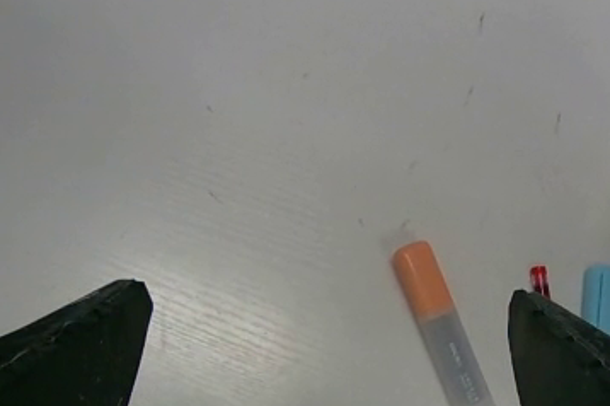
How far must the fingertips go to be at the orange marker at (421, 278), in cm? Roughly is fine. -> Approximately 24 cm.
